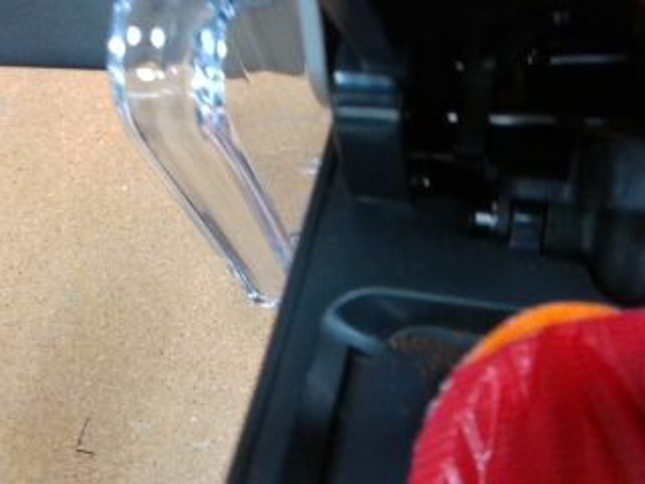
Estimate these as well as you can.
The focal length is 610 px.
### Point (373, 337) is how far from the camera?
104 mm

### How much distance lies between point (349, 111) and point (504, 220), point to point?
32 mm

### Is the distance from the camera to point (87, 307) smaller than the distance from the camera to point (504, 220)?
No

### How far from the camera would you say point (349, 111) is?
94 mm

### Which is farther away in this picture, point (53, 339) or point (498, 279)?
Point (53, 339)

